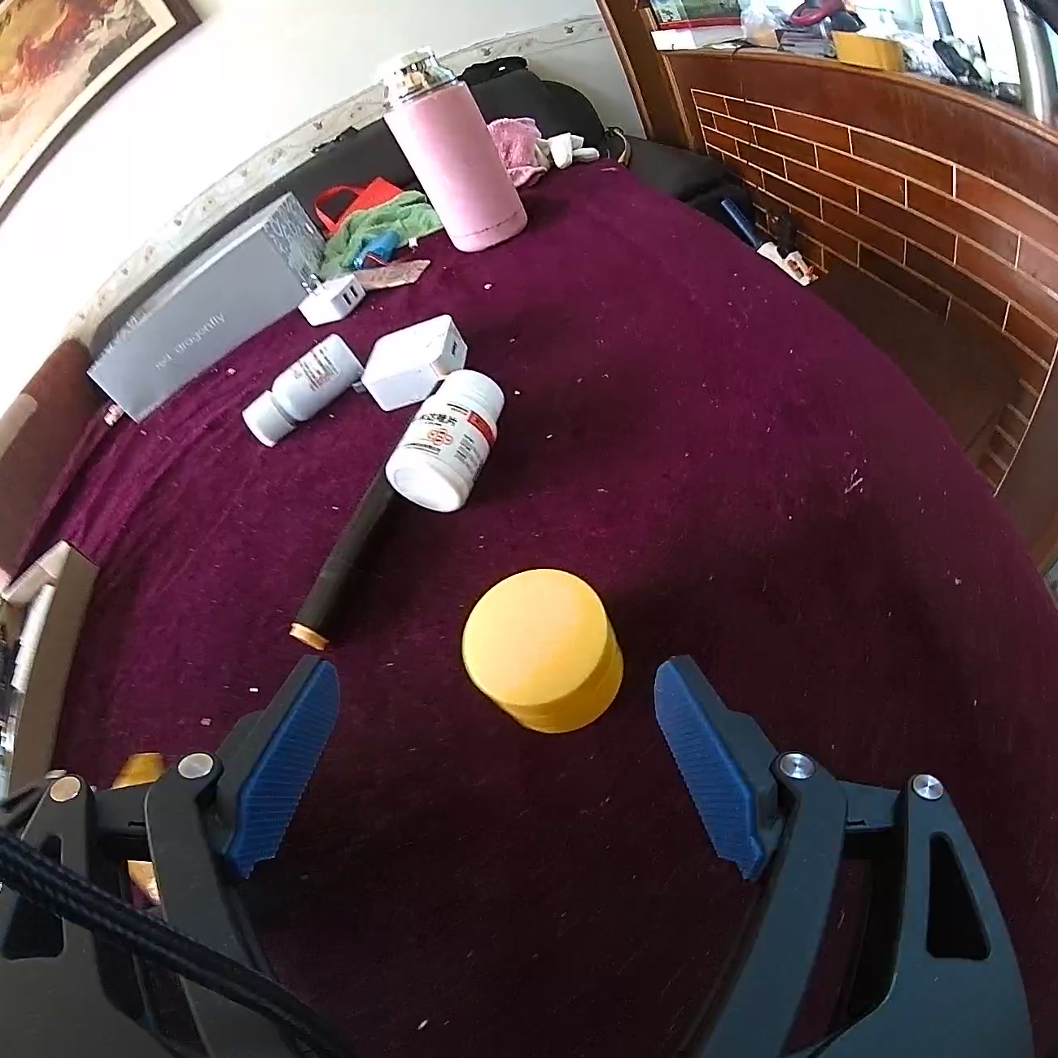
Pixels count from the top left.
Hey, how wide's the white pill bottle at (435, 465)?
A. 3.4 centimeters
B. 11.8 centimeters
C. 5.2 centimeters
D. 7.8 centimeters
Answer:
A
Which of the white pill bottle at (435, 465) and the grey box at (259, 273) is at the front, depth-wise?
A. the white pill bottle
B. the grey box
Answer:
A
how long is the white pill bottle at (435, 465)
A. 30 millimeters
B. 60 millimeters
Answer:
B
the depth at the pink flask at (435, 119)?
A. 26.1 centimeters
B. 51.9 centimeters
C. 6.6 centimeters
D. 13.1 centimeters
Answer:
A
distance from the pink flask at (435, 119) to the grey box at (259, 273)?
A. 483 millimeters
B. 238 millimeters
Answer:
B
